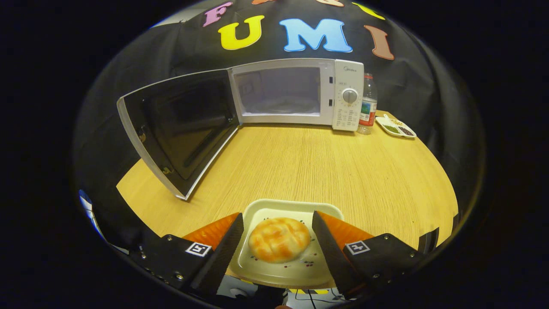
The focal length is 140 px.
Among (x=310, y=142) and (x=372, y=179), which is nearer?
(x=372, y=179)

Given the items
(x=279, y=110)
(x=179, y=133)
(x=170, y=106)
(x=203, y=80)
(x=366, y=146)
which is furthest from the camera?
(x=279, y=110)

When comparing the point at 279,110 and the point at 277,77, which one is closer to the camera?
the point at 277,77

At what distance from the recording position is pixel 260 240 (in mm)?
135

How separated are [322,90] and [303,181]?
27.8 centimetres

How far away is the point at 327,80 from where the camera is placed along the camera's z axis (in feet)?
0.97

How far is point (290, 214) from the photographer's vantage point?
205mm

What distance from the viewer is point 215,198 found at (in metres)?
0.25

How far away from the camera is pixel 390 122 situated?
40.9cm

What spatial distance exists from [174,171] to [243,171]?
0.15m

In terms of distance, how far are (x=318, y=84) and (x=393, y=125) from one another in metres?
0.36

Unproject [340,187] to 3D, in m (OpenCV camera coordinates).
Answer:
(0.115, 0.059, 0.240)

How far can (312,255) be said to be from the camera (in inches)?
5.60

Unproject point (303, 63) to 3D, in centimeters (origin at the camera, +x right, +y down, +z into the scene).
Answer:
(6.5, -28.3, 27.5)

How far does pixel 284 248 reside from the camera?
0.412ft

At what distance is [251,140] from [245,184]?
0.18 m

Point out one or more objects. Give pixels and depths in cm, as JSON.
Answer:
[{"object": "white microwave", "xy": [347, 96], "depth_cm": 29.6}, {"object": "pale square plate", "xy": [274, 208], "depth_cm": 21.4}, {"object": "round golden bun", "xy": [279, 239], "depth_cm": 13.2}, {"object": "small divided dish", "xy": [395, 127], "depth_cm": 37.9}, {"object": "plastic bottle", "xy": [368, 105], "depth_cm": 31.5}]

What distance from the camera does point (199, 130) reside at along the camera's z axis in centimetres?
27.7
